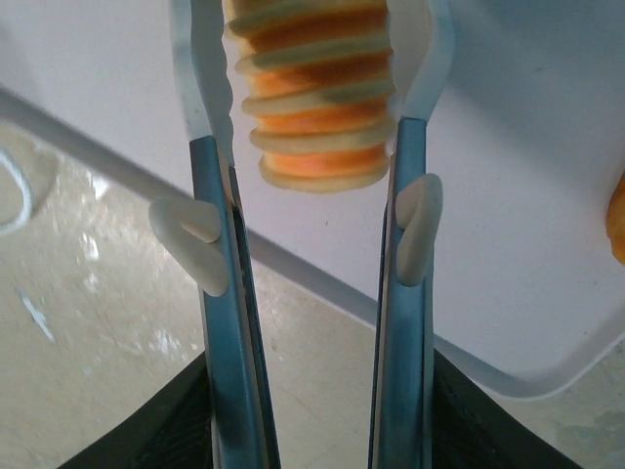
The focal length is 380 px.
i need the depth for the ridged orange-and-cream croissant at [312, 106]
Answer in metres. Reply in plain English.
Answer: Somewhere near 0.122 m.
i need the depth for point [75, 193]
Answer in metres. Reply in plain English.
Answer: Somewhere near 0.200 m.
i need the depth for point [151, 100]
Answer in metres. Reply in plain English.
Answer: Somewhere near 0.181 m.
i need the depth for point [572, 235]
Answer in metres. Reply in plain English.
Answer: Somewhere near 0.204 m.
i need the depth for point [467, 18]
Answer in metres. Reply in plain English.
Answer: Somewhere near 0.168 m.
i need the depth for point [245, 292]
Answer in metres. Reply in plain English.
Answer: Somewhere near 0.079 m.
